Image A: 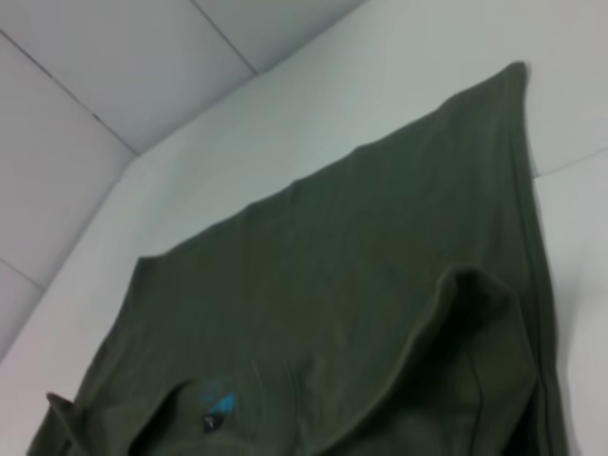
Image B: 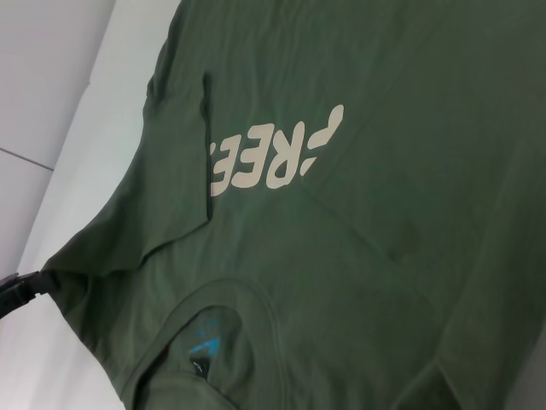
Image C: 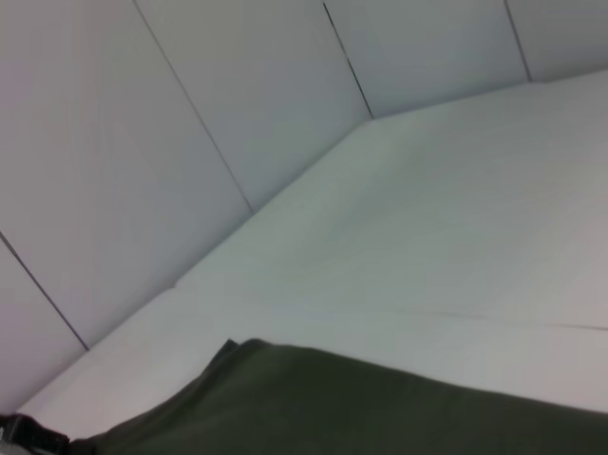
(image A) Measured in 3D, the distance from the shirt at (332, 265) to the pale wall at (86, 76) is 85.1 centimetres.
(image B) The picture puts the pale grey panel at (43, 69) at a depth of 89.1 centimetres.
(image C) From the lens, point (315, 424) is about 49.5 centimetres away.
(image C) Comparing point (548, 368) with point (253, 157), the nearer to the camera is point (548, 368).
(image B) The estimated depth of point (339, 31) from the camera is 37.1 centimetres.
